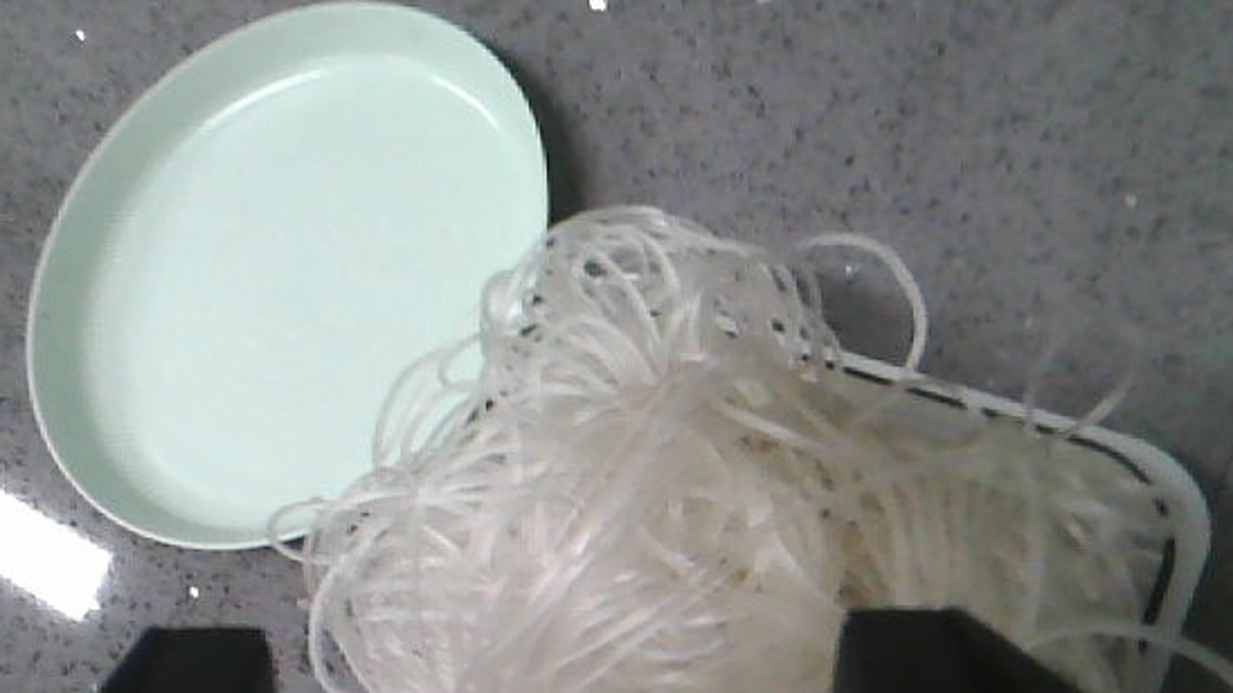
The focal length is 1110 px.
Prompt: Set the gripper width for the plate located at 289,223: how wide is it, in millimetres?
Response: 182

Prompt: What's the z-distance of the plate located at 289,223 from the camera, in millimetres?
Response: 363

